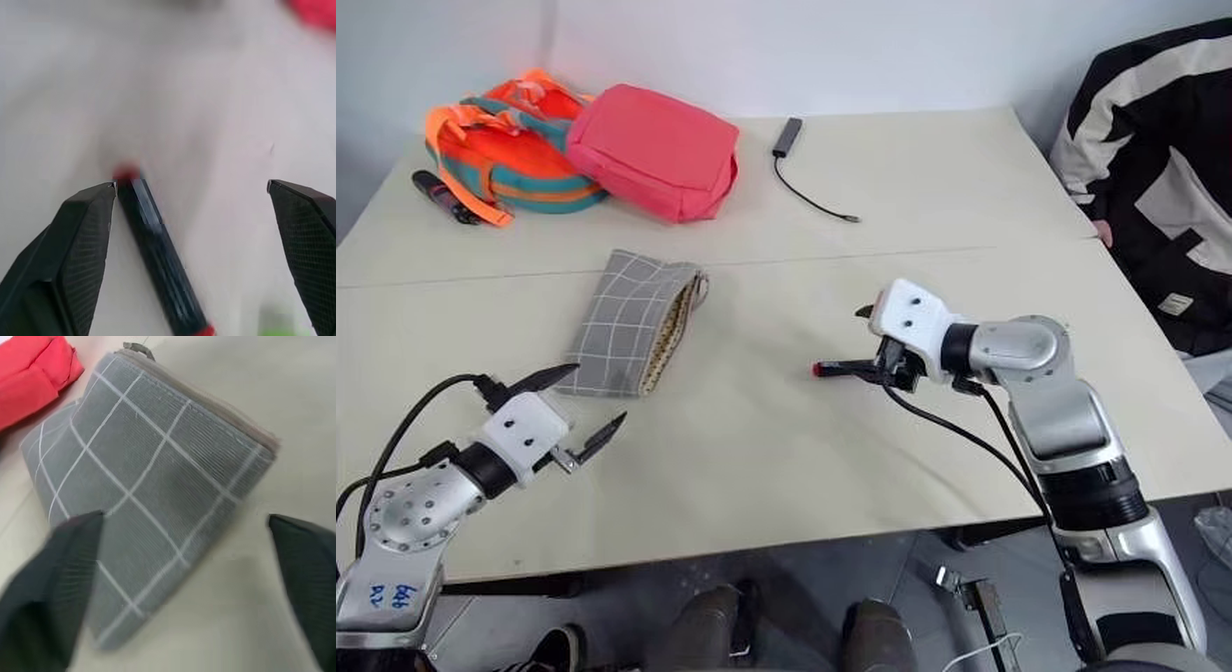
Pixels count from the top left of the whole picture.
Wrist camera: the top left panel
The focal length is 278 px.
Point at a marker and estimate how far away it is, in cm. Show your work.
Position in the image: (157, 252)
Endpoints: (144, 262), (174, 248)
Size in the image = sqrt((174 - 144)^2 + (262 - 248)^2) = 33 px
Physical size: about 1.9 cm
Distance from the camera = focal length * physical size / size in the image = 278 * 1.9 / 33 = 16.0 cm
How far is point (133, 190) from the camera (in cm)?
17.1
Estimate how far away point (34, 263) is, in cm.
5.9
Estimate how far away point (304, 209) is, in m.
0.077
